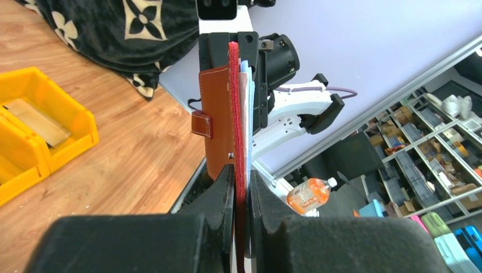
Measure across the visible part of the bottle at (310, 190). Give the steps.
Actual size: about 10.3 cm
Endpoints: (306, 181), (319, 206)
Apparent size = sqrt((319 - 306)^2 + (206 - 181)^2) = 28 px
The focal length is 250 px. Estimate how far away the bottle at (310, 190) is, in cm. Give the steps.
Depth = focal length * actual size / apparent size = 250 * 10.3 / 28 = 92.0 cm
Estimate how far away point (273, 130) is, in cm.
61.3
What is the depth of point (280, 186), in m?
1.023
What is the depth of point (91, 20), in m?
0.613
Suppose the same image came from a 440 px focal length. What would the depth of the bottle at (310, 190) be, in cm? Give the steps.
Depth = focal length * actual size / apparent size = 440 * 10.3 / 28 = 161.9 cm
